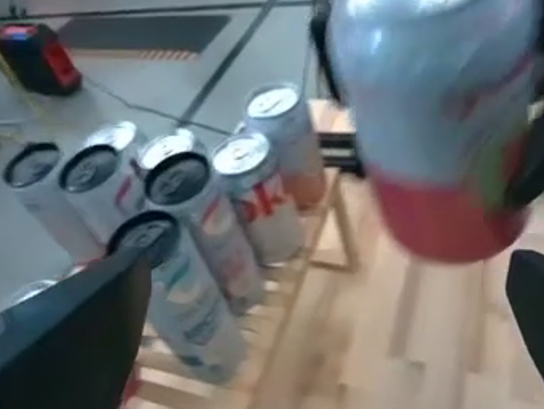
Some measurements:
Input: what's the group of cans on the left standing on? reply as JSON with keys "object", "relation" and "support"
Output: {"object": "group of cans", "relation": "on", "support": "slatted wooden rack"}
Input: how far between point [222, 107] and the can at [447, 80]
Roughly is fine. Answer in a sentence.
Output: The straight-line distance between point [222, 107] and the can at [447, 80] is 2418 mm.
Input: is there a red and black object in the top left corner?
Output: Yes, there's a red and black object in the top left corner.
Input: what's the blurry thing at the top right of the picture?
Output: It's a silver drink can with a pinkish-red band at the end.
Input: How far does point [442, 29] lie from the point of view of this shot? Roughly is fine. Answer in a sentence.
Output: Point [442, 29] lies at roughly 136 mm from the camera.
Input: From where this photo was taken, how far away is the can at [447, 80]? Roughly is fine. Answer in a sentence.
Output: Measured from the camera, the can at [447, 80] is 142 mm away.
